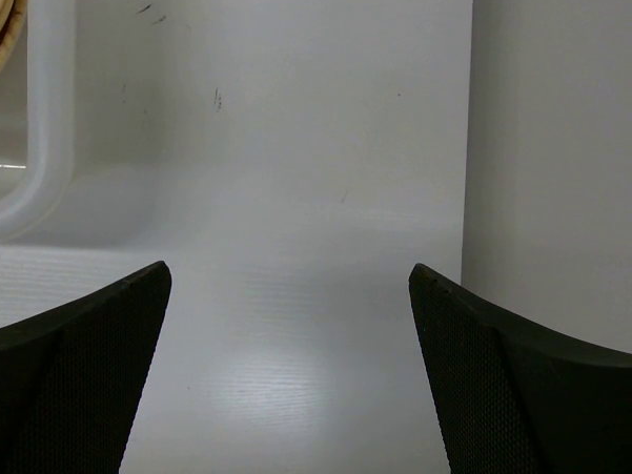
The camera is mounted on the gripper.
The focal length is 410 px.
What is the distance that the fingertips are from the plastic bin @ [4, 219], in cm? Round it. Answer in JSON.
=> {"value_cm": 14}
